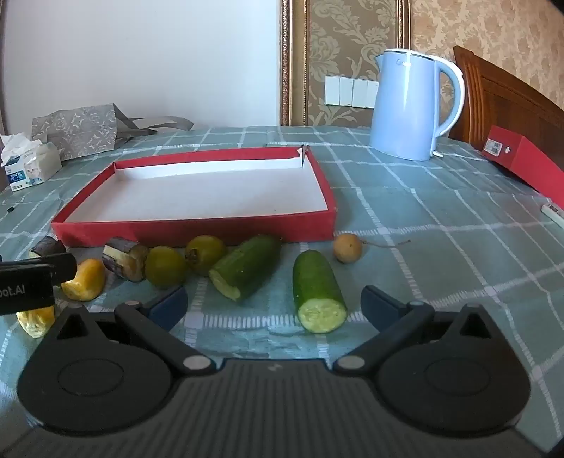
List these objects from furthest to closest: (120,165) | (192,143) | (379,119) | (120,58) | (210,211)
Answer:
(120,58) > (192,143) > (379,119) > (120,165) > (210,211)

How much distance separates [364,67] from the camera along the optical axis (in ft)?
2.161

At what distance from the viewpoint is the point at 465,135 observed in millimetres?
702

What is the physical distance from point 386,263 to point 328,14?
2.378 feet

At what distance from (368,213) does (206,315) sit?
0.719 feet

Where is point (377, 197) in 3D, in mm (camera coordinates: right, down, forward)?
(140, -38, 340)

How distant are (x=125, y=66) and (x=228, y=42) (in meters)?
0.362

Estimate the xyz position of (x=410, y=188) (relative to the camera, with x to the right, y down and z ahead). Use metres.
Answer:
(0.208, -0.055, 0.364)

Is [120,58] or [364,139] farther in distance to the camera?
[120,58]

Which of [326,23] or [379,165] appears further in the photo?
[326,23]

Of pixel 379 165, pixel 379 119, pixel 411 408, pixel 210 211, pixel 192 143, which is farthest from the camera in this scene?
pixel 192 143

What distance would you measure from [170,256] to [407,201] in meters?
0.303

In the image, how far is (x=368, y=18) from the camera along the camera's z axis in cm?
56.8

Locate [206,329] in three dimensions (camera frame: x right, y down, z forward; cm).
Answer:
(-4.9, 7.4, 17.1)

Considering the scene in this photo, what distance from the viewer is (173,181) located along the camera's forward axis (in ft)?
1.215

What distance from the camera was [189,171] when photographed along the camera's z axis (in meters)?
0.389

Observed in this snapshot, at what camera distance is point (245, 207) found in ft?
1.007

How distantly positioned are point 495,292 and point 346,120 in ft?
2.247

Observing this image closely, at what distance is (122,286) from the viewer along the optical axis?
0.199 m

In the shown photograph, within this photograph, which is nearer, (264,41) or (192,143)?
(192,143)

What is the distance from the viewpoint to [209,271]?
0.613ft

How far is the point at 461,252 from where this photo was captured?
23.8cm

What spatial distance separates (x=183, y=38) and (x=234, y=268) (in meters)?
0.819
